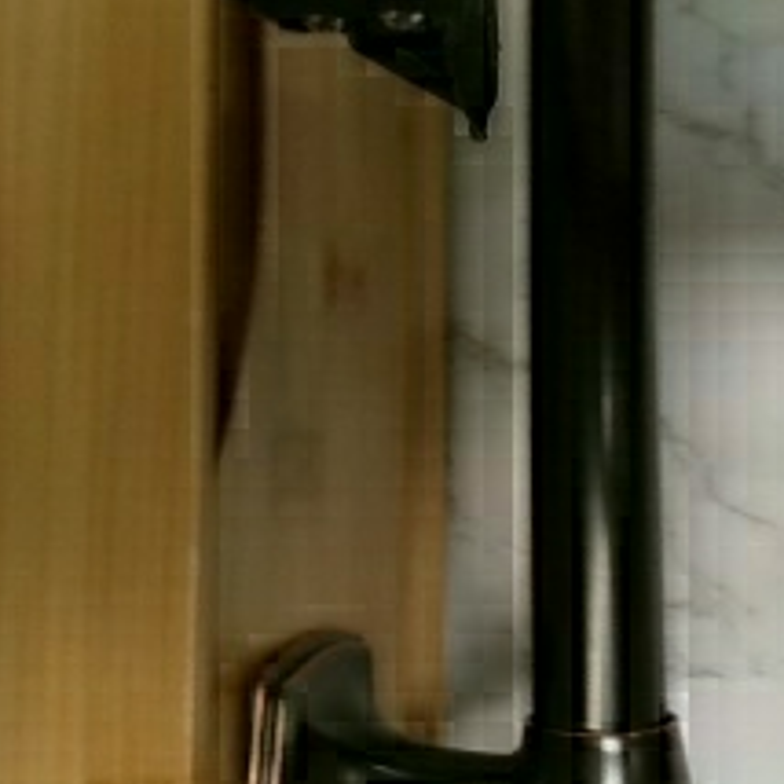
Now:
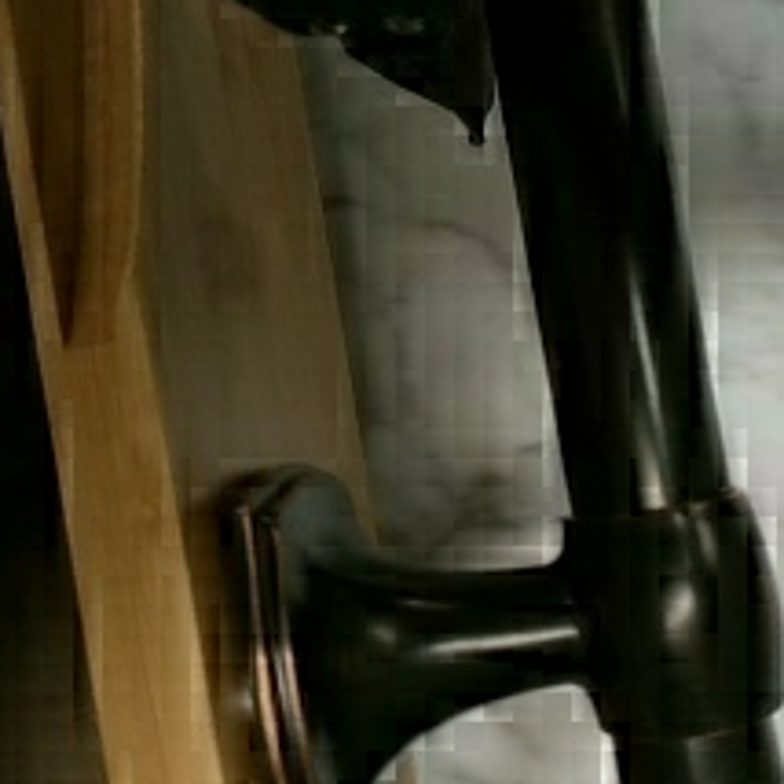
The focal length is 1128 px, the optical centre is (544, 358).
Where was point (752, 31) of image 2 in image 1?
out of view
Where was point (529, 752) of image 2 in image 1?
out of view
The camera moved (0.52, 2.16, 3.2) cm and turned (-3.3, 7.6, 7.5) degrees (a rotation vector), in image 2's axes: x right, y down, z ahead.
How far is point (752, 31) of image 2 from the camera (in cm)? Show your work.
Same point in image 1: out of view, so can't triangulate
Estimated depth ≈ 23.5 cm
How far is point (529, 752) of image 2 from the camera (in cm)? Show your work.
Same point in image 1: out of view, so can't triangulate
Estimated depth ≈ 23.4 cm
